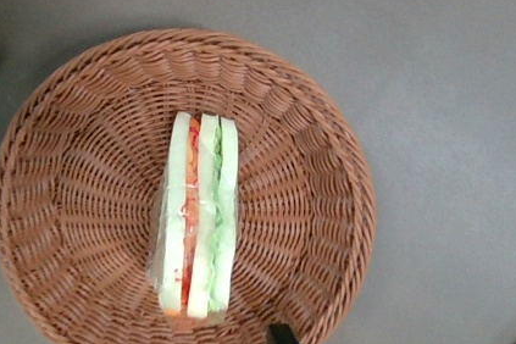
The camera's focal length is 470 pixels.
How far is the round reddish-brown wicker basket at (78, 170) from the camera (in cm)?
36.6
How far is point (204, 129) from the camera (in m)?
0.349
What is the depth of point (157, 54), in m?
0.336
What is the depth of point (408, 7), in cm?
36.6
